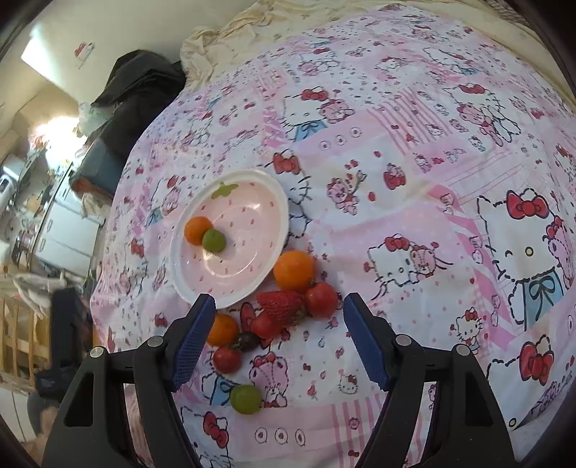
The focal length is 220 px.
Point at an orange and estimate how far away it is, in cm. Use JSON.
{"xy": [295, 273], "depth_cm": 20.3}
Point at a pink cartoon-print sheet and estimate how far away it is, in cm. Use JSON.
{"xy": [418, 152], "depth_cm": 19.6}
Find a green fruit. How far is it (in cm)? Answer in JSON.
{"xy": [244, 397], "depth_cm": 17.2}
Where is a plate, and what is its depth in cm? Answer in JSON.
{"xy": [244, 203], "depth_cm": 31.8}
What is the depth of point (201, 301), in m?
0.104
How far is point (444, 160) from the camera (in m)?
0.177
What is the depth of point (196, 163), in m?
0.406
